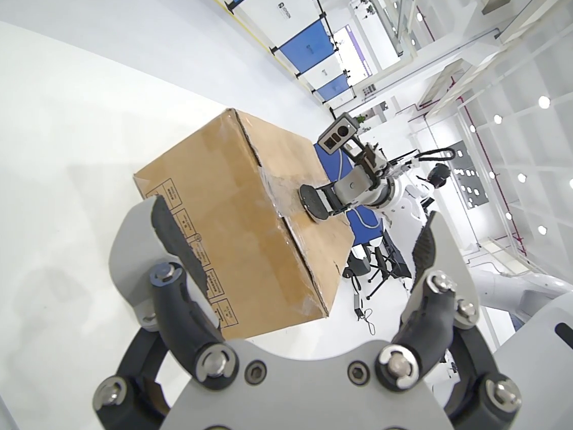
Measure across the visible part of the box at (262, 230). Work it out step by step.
True size ≈ 23.3 cm
Edge pixels: (202, 127), (314, 319)
Size in the image = √((314 − 202)² + (319 − 127)²) = 222 px
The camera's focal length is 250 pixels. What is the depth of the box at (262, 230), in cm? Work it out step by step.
Depth = focal length × true size ÷ size in the image = 250 × 23.3 ÷ 222 = 26.2 cm
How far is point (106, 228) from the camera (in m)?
0.246
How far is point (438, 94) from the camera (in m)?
7.080
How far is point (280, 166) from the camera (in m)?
0.310
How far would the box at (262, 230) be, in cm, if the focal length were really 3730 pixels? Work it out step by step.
Depth = focal length × true size ÷ size in the image = 3730 × 23.3 ÷ 222 = 391.5 cm
